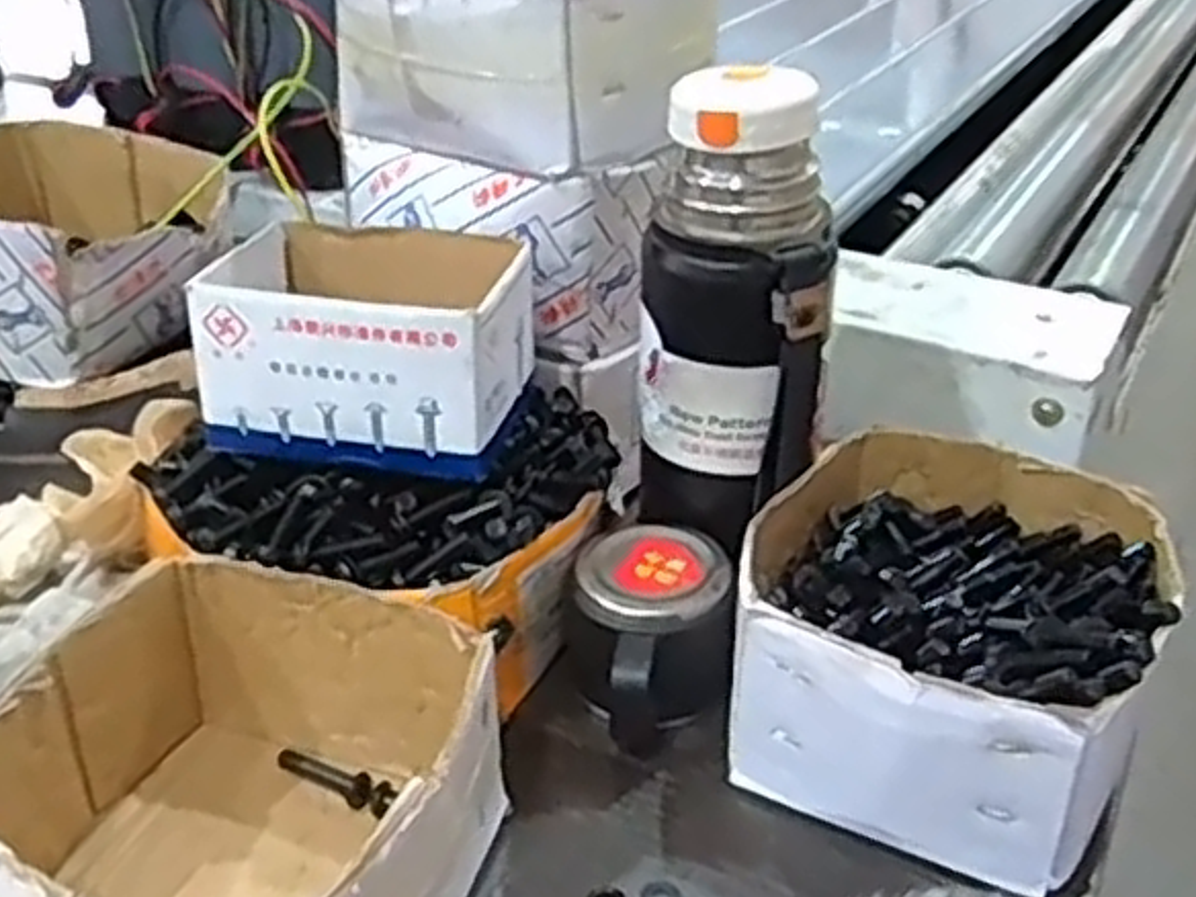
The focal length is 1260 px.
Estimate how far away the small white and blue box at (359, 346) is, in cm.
51.2
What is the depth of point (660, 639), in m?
0.469
